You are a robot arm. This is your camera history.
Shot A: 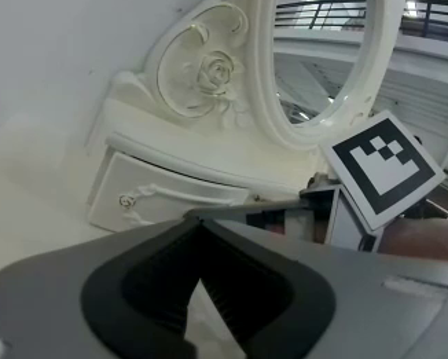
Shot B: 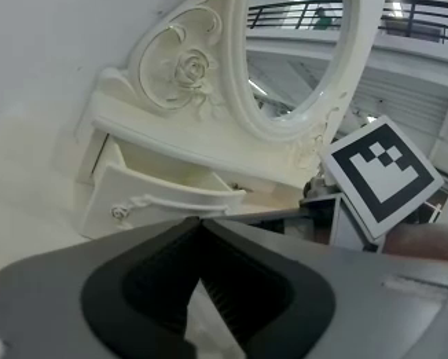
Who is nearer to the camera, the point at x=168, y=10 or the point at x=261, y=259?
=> The point at x=261, y=259
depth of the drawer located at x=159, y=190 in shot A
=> 199 millimeters
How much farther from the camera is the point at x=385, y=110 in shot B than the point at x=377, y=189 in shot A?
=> 3601 millimeters
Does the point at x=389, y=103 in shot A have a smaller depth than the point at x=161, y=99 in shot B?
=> No
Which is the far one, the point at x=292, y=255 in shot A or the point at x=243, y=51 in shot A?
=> The point at x=243, y=51 in shot A
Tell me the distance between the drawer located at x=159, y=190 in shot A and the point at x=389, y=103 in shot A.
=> 4811 millimeters
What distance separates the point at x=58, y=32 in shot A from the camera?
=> 167 millimeters
